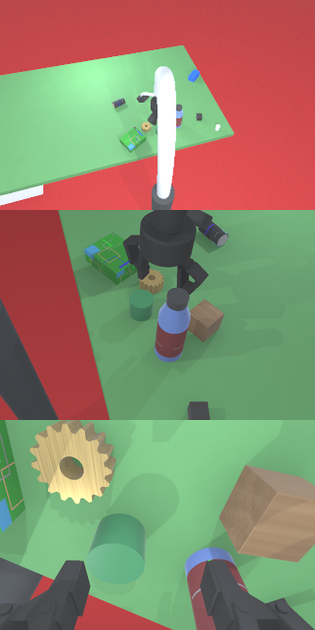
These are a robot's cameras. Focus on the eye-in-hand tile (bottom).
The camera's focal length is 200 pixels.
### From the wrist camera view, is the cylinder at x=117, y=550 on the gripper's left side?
yes

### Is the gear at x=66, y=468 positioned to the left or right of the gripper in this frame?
left

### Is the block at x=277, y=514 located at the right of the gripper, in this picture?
yes

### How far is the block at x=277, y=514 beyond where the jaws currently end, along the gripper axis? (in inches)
0.8 inches

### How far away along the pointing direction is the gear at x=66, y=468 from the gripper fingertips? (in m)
0.051 metres

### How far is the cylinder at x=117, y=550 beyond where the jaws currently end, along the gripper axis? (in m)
0.028 metres

